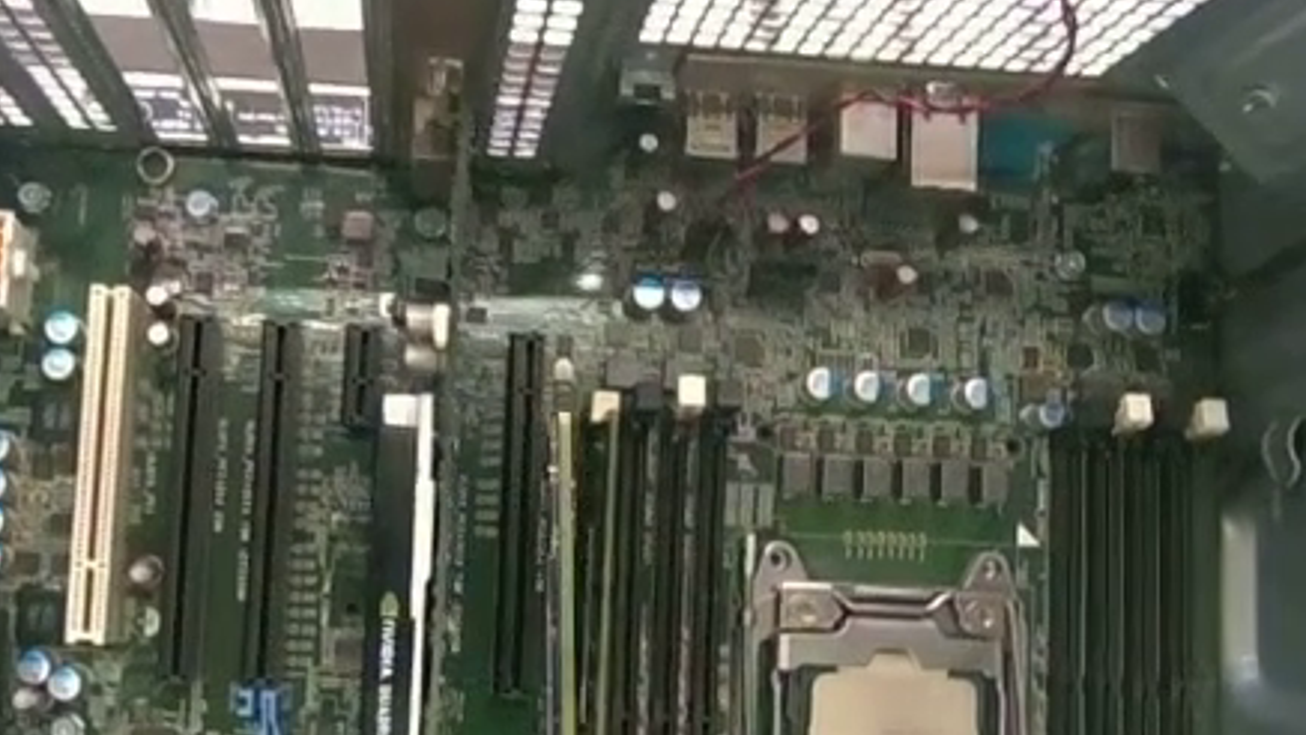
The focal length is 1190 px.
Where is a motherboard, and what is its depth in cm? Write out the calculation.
Position in the image: (682, 446)
Endpoints: (13, 621), (1196, 621)
Size in pixels = 1196 − 13 = 1183 px
True size ≈ 29.8 cm
Distance from the camera = focal length × true size ÷ size in pixels = 1190 × 29.8 ÷ 1183 = 30.0 cm
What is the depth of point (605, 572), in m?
0.295
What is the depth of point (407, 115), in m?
0.267
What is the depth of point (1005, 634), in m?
0.302
